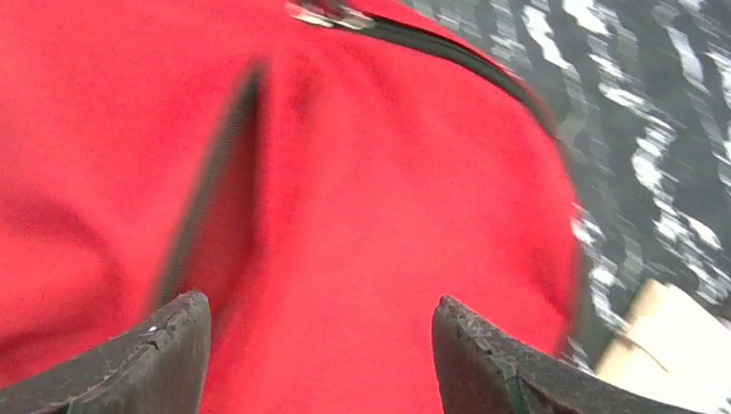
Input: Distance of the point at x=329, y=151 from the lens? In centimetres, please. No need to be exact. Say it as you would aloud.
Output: thirty-two centimetres
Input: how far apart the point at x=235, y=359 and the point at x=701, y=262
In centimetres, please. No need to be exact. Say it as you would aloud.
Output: forty-one centimetres
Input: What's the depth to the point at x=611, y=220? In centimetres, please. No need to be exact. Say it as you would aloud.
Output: forty-six centimetres
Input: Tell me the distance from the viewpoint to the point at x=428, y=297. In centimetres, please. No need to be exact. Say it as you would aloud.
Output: thirty-one centimetres
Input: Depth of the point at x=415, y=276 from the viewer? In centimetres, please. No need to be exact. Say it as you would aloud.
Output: thirty-two centimetres
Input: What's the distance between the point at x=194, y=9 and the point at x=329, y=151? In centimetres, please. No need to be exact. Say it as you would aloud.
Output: ten centimetres
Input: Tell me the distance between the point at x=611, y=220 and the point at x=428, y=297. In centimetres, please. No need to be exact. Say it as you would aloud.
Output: twenty-three centimetres
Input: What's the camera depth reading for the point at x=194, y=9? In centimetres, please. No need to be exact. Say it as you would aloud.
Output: twenty-nine centimetres
